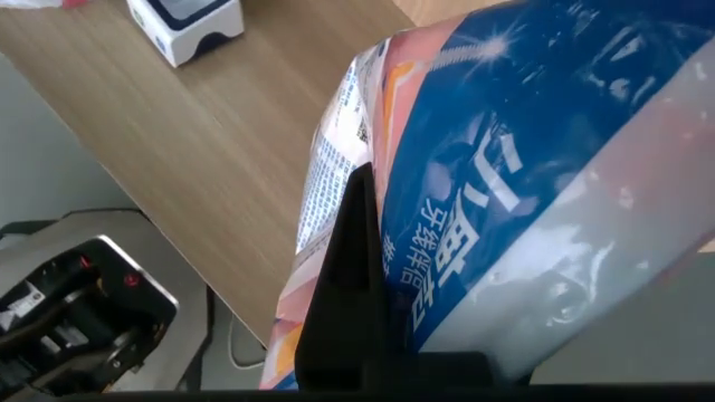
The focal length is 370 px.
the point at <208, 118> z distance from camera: 46.4 centimetres.
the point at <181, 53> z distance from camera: 45.2 centimetres.
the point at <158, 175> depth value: 43.6 centimetres.
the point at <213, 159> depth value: 45.6 centimetres.
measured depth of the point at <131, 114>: 44.3 centimetres.
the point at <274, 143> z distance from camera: 47.9 centimetres.
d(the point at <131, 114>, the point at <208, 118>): 8.9 centimetres.
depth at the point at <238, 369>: 110.7 centimetres.
